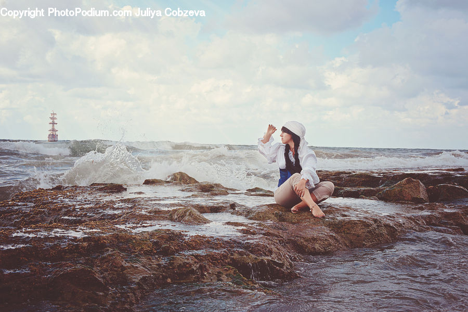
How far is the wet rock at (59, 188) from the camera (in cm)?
775.8
